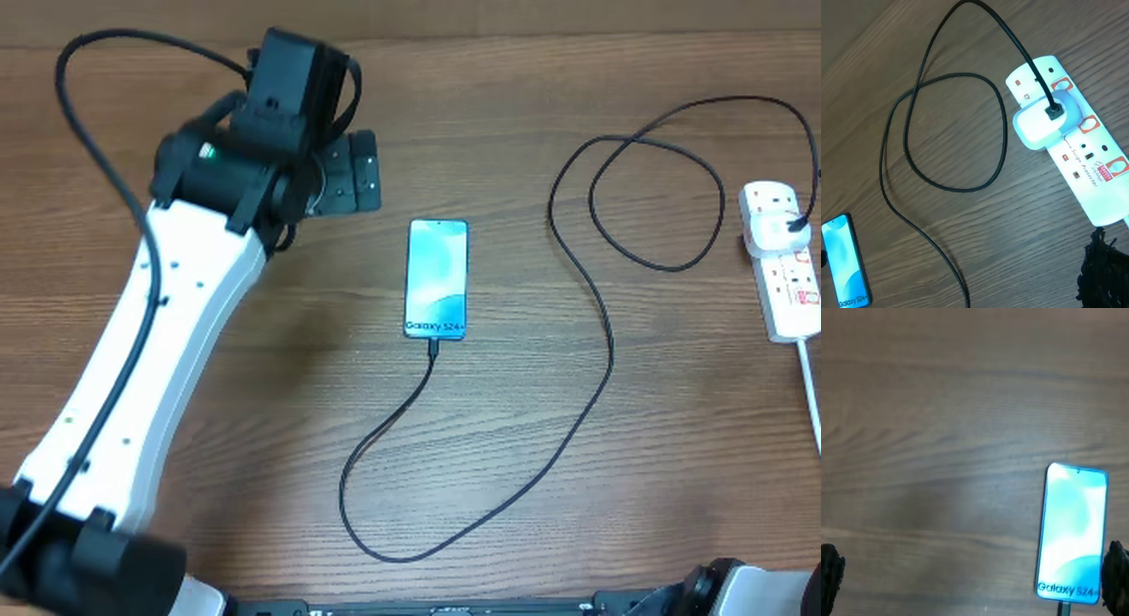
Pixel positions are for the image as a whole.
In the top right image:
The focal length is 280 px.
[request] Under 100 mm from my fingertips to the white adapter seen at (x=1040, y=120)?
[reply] no
